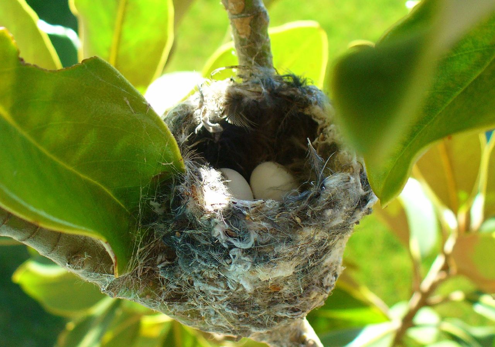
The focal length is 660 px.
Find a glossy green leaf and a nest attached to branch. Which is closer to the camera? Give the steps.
Glossy green leaf: at (285, 51), depth ≈ 13.7 cm
Nest attached to branch: at (255, 234), depth ≈ 11.1 cm
Comparison: 11.1 < 13.7
Closer to the camera: nest attached to branch
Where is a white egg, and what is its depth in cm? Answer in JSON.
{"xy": [272, 181], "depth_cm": 13.7}
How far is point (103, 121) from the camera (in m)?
0.094
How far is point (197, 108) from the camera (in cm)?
13.2
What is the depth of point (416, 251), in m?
0.165
